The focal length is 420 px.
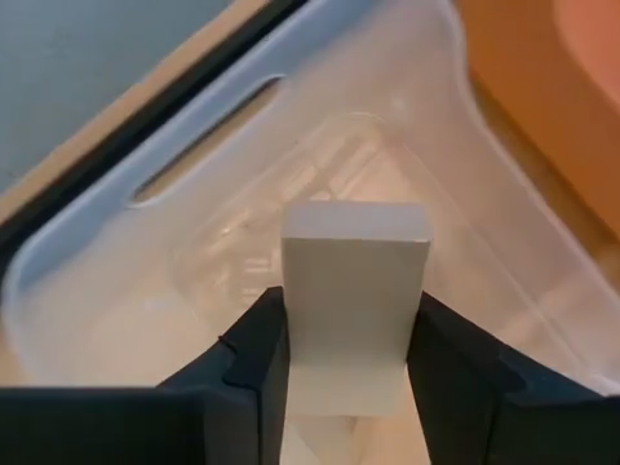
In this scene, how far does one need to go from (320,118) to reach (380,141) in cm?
2.8

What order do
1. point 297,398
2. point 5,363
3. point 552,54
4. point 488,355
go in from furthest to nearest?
point 5,363 → point 552,54 → point 297,398 → point 488,355

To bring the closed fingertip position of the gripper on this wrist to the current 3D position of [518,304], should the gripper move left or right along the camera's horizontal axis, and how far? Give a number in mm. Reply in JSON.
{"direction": "right", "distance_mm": 81}

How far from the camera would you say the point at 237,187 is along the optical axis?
0.180 meters

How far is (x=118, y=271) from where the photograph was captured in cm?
17.5

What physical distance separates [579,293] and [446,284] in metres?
0.059

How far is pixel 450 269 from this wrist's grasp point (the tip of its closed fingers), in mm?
89

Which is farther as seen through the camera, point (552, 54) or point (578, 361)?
point (578, 361)

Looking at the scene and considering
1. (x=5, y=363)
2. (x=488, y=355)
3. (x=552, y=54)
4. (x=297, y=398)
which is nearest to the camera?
(x=488, y=355)

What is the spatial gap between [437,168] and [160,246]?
0.124 meters

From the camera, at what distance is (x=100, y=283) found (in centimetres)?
17.5

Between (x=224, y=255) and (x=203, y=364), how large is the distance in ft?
0.386

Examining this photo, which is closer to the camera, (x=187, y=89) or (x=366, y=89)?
(x=187, y=89)

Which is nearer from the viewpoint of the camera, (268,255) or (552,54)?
(552,54)

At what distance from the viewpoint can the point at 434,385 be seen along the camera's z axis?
82 mm

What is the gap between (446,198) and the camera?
0.185 metres

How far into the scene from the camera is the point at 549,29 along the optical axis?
14.1cm

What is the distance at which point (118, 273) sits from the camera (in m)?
0.175

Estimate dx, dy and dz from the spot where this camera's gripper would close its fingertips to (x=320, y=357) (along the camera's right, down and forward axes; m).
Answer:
(-0.009, 0.009, -0.013)

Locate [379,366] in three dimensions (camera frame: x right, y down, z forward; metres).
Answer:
(0.016, 0.032, 0.098)

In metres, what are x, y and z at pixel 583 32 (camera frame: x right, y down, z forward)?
(0.115, -0.084, 0.174)

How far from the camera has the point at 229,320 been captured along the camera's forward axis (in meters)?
0.183

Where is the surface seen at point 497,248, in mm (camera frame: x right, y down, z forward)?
(83, 7, 183)

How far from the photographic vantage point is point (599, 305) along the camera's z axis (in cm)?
18.1

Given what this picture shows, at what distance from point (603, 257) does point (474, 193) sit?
0.208 ft

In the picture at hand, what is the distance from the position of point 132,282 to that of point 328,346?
0.379 ft

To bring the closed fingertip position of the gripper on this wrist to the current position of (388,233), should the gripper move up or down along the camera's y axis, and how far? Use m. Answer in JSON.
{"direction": "up", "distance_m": 0.020}
